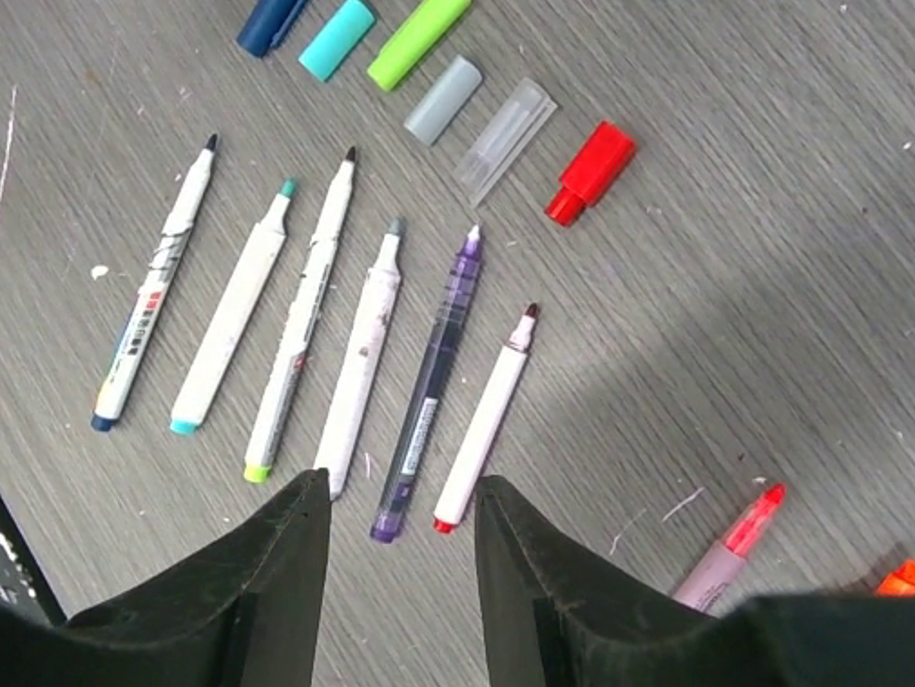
**Looking down from my wrist, is the turquoise cap at <354, 19> off to my left?**
Yes

**Okay so which is closer to the fingers, the green cap at <450, 0> or the red cap at <611, 149>?**
The red cap

**What forward advance puts the fingertips level with the turquoise cap at <354, 19> in inches?**
7.4in

**Looking at this frame, how far are the fingertips from the grey cap at <459, 82> in inches?**
6.3in

